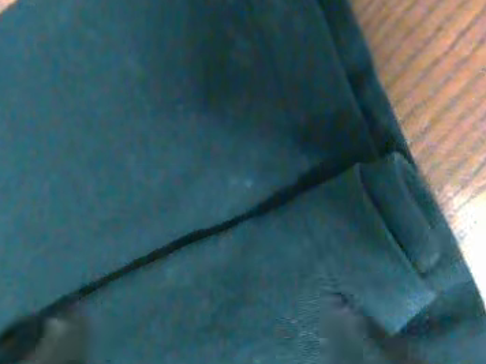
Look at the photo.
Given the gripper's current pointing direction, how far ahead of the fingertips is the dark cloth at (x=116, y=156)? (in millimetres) 92 mm.
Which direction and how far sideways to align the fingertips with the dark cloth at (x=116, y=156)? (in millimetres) Left: 37 mm.
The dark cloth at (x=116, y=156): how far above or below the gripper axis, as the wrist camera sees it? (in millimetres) Up: 1 mm.
